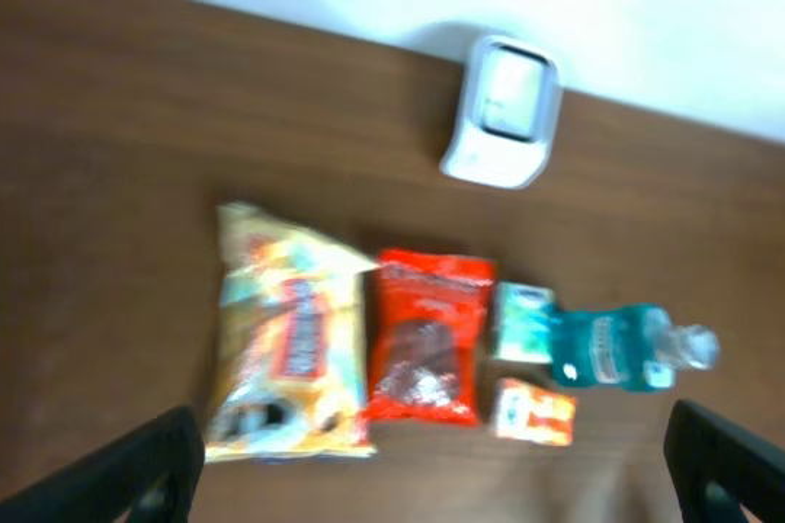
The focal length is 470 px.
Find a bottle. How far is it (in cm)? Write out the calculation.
Position in the image: (621, 347)
Opposite edges: (635, 305), (635, 391)
Size in pixels = 391 - 305 = 86 px
Actual size ≈ 7.1 cm
Depth = focal length · actual size / size in pixels = 470 · 7.1 / 86 = 38.8 cm
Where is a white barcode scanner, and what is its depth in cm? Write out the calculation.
Position in the image: (496, 157)
Opposite edges: (488, 183), (525, 44)
Size in pixels = √((525 - 488)² + (183 - 44)²) = 144 px
Actual size ≈ 13.7 cm
Depth = focal length · actual size / size in pixels = 470 · 13.7 / 144 = 44.7 cm
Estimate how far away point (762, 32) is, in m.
0.474
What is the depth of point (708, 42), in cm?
49.3
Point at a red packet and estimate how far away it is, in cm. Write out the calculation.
Position in the image: (433, 285)
Opposite edges: (424, 418), (437, 256)
Size in pixels = √((437 - 424)² + (418 - 256)²) = 163 px
Actual size ≈ 14.5 cm
Depth = focal length · actual size / size in pixels = 470 · 14.5 / 163 = 41.8 cm
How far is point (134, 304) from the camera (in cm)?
38.5
